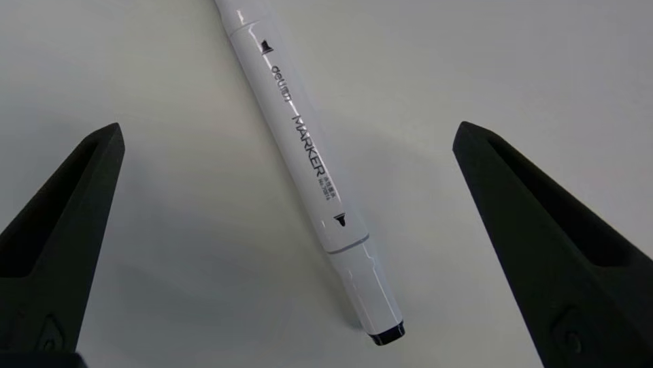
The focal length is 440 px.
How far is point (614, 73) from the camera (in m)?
0.17
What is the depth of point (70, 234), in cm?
8.3
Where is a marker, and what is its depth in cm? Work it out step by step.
Position in the image: (241, 3)
Opposite edges: (276, 142), (317, 124)
Span in the image = sqrt((317 - 276)**2 + (142 - 124)**2) = 45 px
Real span ~ 1.5 cm
Depth = focal length * real span / span in the image = 440 * 1.5 / 45 = 14.7 cm
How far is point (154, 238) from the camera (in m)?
0.16
